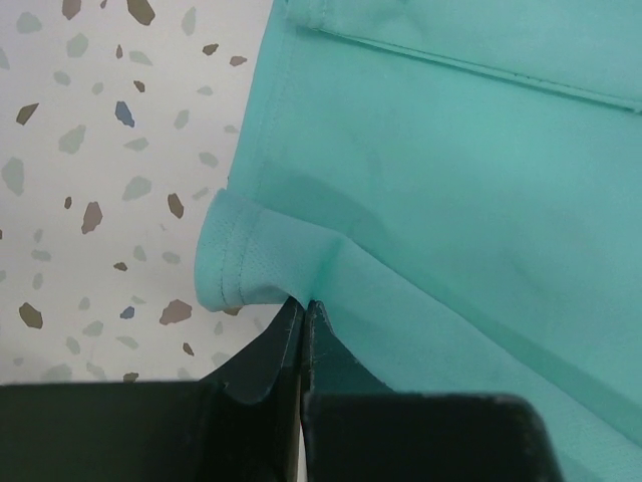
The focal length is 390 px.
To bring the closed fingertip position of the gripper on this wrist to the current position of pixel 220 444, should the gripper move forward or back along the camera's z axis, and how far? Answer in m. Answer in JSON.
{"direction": "back", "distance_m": 0.109}

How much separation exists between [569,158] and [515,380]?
0.336 ft

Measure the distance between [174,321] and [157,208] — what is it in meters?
0.07

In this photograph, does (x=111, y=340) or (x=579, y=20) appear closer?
(x=579, y=20)

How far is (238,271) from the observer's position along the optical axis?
0.15m

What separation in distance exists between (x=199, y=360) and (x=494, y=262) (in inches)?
6.59

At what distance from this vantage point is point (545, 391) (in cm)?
17.6

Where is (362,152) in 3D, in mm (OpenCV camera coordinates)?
(17, -44, 189)

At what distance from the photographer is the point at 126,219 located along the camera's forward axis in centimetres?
22.1

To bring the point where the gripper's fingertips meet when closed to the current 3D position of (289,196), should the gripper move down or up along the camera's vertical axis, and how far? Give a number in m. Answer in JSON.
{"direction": "up", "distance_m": 0.049}

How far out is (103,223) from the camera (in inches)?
8.86

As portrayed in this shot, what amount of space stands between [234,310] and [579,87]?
7.70 inches

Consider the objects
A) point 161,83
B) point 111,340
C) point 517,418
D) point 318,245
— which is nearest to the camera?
point 517,418

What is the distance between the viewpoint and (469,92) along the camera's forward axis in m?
0.18

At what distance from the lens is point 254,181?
0.20 metres

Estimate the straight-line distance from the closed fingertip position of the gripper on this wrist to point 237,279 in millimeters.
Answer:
29

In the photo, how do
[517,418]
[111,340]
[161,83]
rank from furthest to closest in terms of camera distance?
[111,340], [161,83], [517,418]

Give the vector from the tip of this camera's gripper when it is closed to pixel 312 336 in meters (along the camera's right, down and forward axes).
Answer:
(0.004, 0.000, -0.046)

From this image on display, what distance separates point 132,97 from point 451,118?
168mm

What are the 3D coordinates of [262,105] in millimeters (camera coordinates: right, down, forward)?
(-33, -70, 197)

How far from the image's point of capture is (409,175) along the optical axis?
0.19m

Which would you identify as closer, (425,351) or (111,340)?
(425,351)

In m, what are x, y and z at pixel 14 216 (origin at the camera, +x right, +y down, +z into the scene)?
(-0.192, -0.017, 0.237)

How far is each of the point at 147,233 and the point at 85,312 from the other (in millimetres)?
68

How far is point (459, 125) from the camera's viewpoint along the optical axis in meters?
0.18

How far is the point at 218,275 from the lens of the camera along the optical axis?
0.494 ft

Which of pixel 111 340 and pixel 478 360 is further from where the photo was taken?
pixel 111 340
